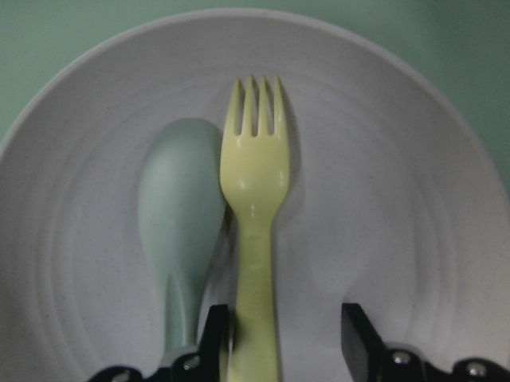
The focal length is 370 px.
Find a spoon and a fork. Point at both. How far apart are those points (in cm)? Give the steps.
Spoon: pixel (181, 203), depth ≈ 13.8 cm
Fork: pixel (253, 162), depth ≈ 13.7 cm
Gap in the image plane ≈ 3.1 cm
Depth gap = 13.8 − 13.7 = 0.1 cm
Total distance = √(gap in the image plane² + depth gap²) = √(3.1² + 0.1²) = 3.1 cm
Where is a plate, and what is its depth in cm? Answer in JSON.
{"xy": [392, 223], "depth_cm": 14.6}
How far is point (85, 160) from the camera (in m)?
0.15
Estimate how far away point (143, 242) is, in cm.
14.3
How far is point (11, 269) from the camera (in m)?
0.15
